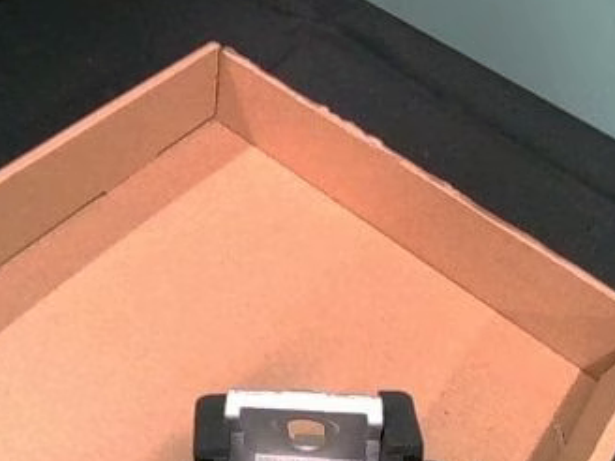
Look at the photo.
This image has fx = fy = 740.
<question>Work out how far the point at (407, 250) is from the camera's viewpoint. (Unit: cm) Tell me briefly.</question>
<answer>Estimated at 30.1 centimeters.</answer>
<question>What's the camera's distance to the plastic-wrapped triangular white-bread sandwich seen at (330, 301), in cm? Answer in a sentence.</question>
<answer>The camera can't see the plastic-wrapped triangular white-bread sandwich from here.</answer>
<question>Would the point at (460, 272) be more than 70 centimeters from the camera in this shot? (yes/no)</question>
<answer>no</answer>
